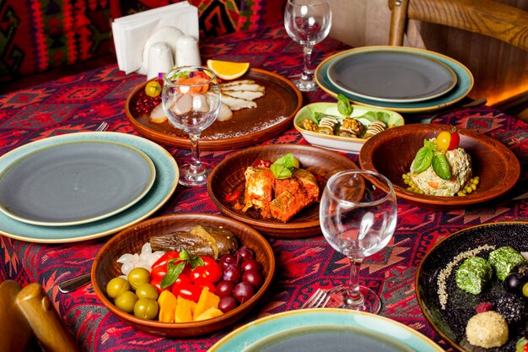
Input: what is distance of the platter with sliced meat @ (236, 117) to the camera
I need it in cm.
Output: 157.8
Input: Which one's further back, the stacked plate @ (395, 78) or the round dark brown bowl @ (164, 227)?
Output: stacked plate
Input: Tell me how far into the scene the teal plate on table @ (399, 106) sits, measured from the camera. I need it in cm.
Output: 155.5
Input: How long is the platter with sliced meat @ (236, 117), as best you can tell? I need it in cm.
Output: 28.1
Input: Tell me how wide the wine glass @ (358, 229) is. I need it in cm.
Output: 8.4
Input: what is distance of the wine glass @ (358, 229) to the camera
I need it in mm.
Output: 1076
